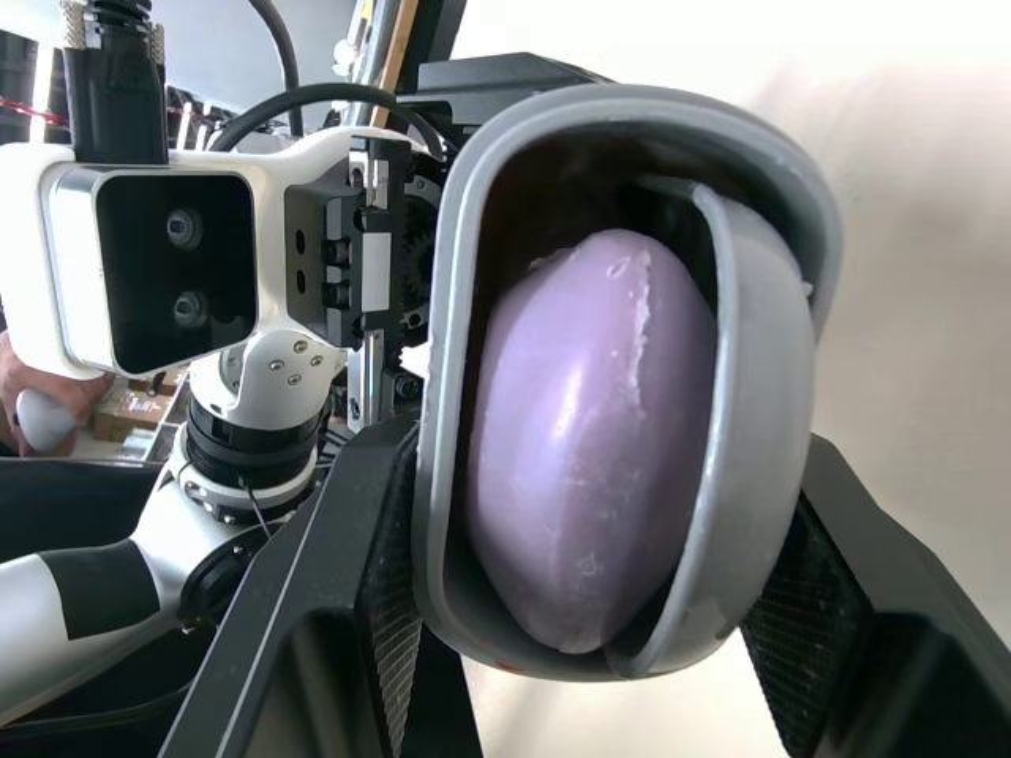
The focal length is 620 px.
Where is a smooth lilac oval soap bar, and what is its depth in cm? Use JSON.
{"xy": [594, 387], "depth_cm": 5.6}
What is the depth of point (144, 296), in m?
0.13
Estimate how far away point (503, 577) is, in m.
0.06
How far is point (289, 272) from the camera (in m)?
0.15
